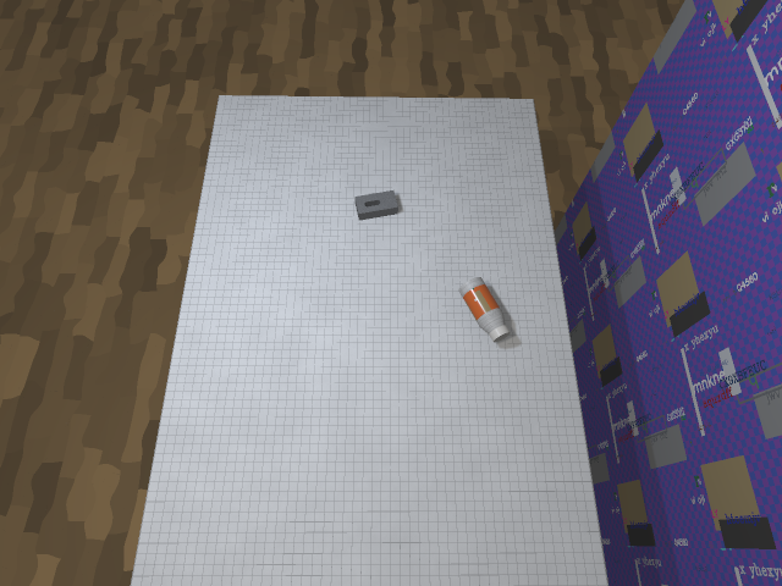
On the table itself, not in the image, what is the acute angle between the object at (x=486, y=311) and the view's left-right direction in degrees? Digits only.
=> 64
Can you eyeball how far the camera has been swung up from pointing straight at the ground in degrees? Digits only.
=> 25
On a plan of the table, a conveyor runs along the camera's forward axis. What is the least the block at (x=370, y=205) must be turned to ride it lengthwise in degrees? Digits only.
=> 76
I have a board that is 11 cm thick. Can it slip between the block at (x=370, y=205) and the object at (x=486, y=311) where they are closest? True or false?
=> true
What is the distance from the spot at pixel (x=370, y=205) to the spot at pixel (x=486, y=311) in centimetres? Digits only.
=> 28
